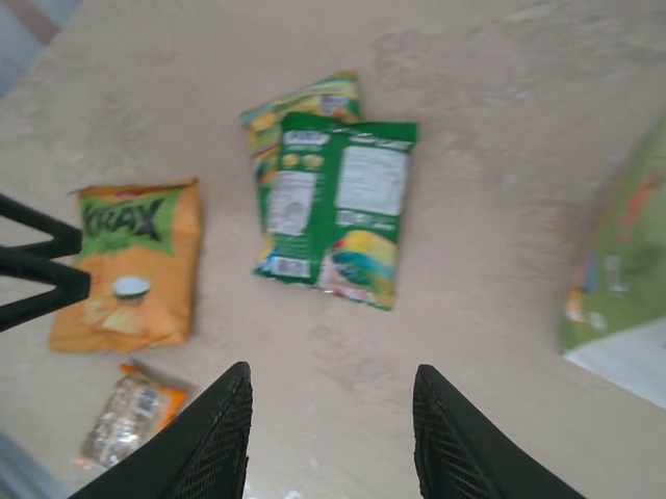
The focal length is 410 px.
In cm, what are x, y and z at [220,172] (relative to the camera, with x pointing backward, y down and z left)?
(-45.7, -8.4, 12.3)

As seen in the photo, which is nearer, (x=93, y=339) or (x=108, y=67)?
(x=93, y=339)

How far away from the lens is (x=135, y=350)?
392mm

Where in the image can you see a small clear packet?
(126, 417)

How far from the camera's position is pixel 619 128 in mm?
385

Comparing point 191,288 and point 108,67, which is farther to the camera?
point 108,67

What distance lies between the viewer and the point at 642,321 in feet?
0.720

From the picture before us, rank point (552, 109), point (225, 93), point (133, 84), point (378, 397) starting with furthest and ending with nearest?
1. point (133, 84)
2. point (225, 93)
3. point (552, 109)
4. point (378, 397)

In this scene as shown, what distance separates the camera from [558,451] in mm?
313

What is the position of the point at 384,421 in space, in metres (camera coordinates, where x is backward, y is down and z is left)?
(-0.343, 0.147, -0.045)

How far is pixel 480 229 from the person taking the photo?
0.380 metres

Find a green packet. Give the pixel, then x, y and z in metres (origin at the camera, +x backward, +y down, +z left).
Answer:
(338,208), at (-0.371, -0.035, -0.007)

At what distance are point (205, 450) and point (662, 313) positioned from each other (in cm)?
22.9

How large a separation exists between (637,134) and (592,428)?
26.8 centimetres

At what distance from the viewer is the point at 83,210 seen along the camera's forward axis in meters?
0.432

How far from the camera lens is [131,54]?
0.546 meters

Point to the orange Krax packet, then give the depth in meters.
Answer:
(130, 265), 0.396 meters

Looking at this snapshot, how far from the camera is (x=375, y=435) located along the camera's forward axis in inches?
13.44

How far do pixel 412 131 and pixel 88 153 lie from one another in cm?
39.7

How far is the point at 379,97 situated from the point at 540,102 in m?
0.164
